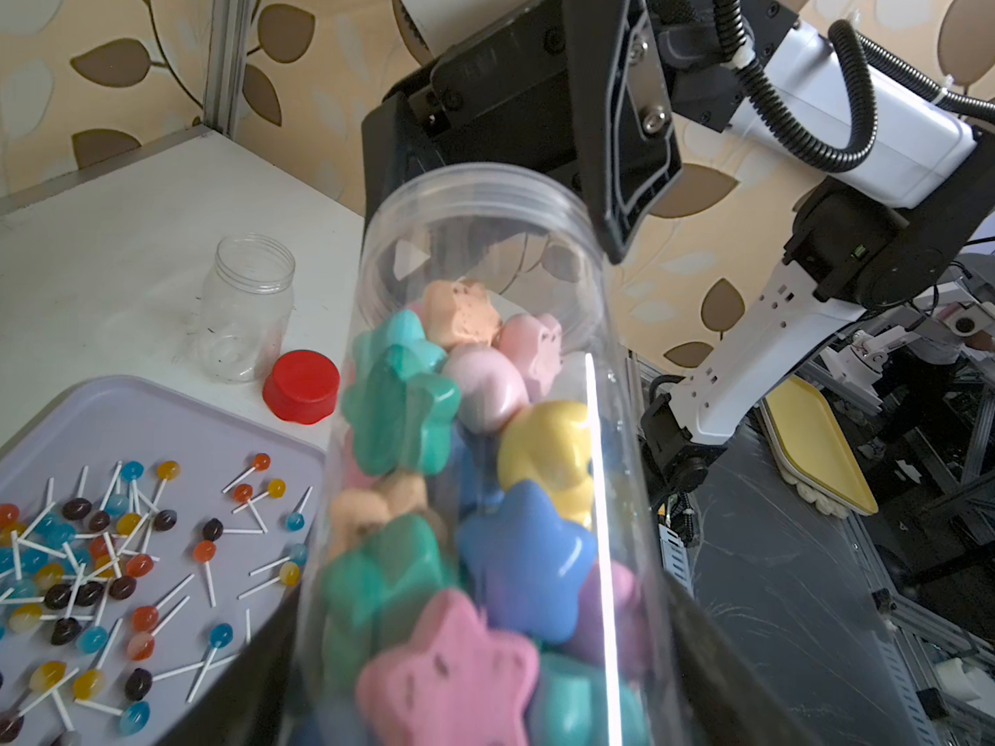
Depth of the leaf-patterned wallpaper at pixel x=22, y=50 from the viewer, in inches? Number only. 17.5
I'd like the real length of the jar at pixel x=245, y=309, please. Give it in inches. Number only. 5.4
Can you tell how far the jar at pixel x=245, y=309 is from the camera, in inches? Number only. 15.5
Give me the depth of the tray at pixel x=118, y=419. Give it in inches. Number only. 14.9
